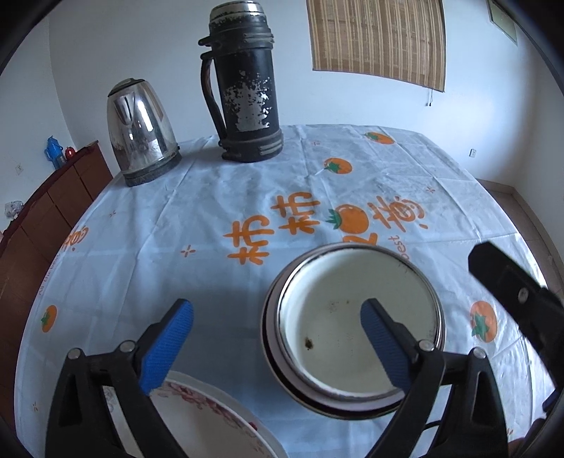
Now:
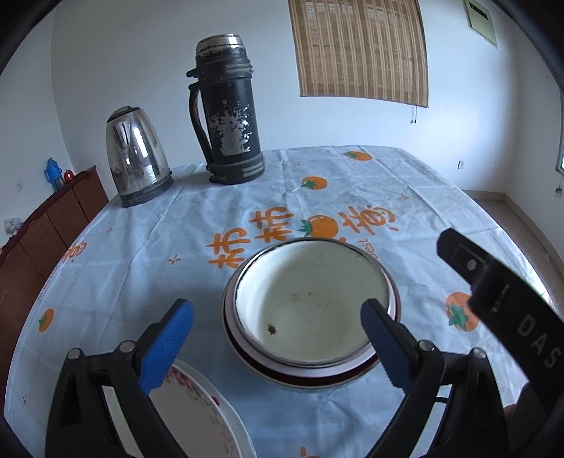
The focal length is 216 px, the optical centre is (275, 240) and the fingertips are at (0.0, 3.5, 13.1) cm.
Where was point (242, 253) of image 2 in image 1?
[266, 246]
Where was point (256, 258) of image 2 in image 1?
[300, 268]
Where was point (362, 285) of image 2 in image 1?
[406, 299]
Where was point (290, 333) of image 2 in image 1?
[328, 348]
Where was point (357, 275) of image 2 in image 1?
[402, 288]
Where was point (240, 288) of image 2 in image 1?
[285, 300]
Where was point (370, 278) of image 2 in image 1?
[416, 293]
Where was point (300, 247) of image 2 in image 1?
[345, 256]
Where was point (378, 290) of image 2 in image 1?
[425, 307]
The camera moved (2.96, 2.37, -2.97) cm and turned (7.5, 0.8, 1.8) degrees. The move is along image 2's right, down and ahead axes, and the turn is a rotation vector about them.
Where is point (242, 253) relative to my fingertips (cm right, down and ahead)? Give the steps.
Same point in image 1: (266, 246)
Lens distortion: small
With the camera's turn undone = (266, 246) rotated by (-7.5, -0.8, -1.8) degrees = (263, 275)
Parallax in y = 275 - 253 = 22 px
Pixels from centre = 275 - 240 = 35 px
Depth = (focal length · move down - pixels from centre · move ahead) / parallax = (216 · 2.37 - 35 · (-2.97)) / 22 = (511.92 - (-103.95)) / 22 = 615.87 / 22 = 28.0 cm
Right of the camera = (x - centre x) · depth / focal length = (242 - 275) · 28.0 / 216 = -4.3 cm
Down from the camera = (y - centre y) · depth / focal length = (253 - 240) · 28.0 / 216 = 1.7 cm
From the fingertips = (right, down, depth) - fingertips = (-4.3, 1.7, 28.0) - (0.0, 3.5, 13.1) = (-4.3, -1.8, 14.9) cm
Is that point where the fingertips would close? no
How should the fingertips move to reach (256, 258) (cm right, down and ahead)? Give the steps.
Same point in image 1: (300, 268)
Lens distortion: small
With the camera's turn undone = (300, 268) rotated by (-7.5, -0.8, -1.8) degrees = (299, 297)
Parallax in x = 299 - 256 = 43 px
Pixels from centre = 299 - 275 = 24 px
Depth = (focal length · move right - pixels from centre · move ahead) / parallax = (216 · 2.96 - 24 · (-2.97)) / 43 = (639.36 - (-71.28)) / 43 = 710.64 / 43 = 16.5 cm
Right of the camera = (x - centre x) · depth / focal length = (256 - 275) · 16.5 / 216 = -1.5 cm
Down from the camera = (y - centre y) · depth / focal length = (258 - 240) · 16.5 / 216 = 1.4 cm
From the fingertips = (right, down, depth) - fingertips = (-1.5, 1.4, 16.5) - (0.0, 3.5, 13.1) = (-1.5, -2.1, 3.4) cm
Is that point where the fingertips would close? no
